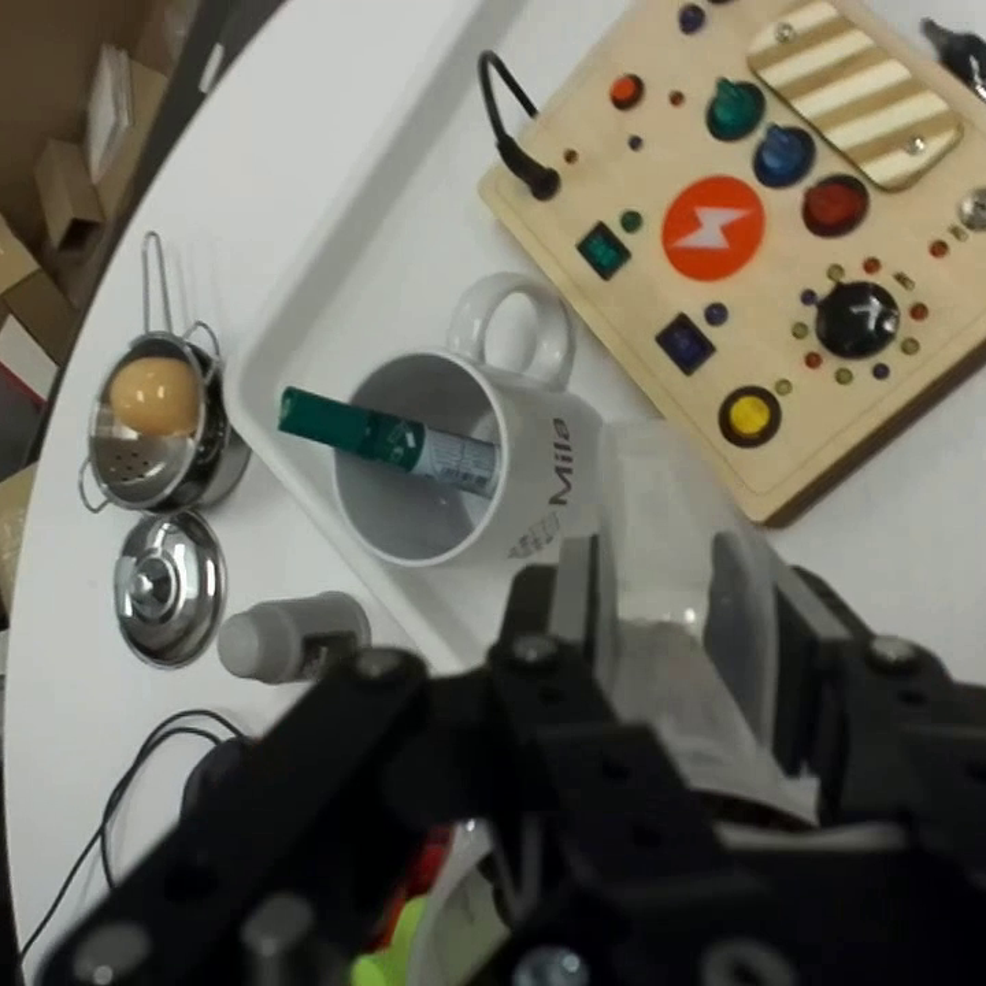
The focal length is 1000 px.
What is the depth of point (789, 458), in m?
0.379
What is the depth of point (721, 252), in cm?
39.6
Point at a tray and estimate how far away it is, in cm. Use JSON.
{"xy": [407, 241], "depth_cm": 51.9}
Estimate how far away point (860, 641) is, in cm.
13.1
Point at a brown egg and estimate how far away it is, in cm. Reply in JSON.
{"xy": [151, 395], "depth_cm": 56.3}
